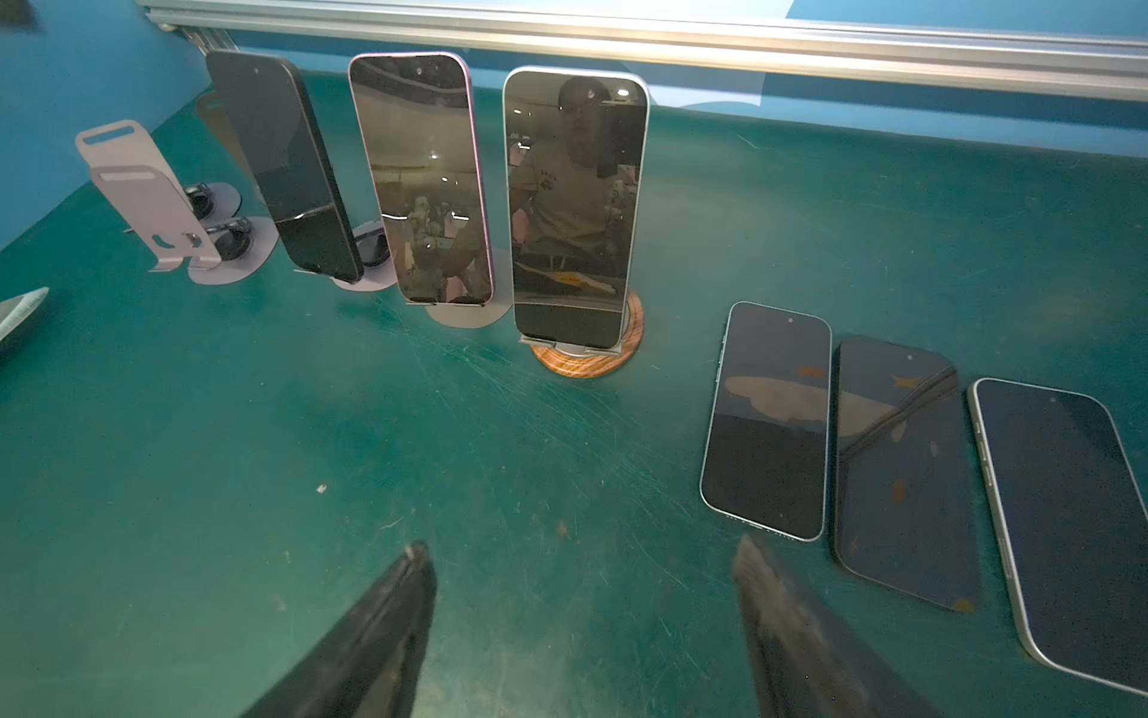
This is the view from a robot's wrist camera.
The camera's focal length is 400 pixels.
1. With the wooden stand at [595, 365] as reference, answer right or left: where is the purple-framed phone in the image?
left
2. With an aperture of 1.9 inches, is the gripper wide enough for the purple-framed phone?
no
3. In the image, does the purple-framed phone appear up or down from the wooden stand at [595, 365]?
up
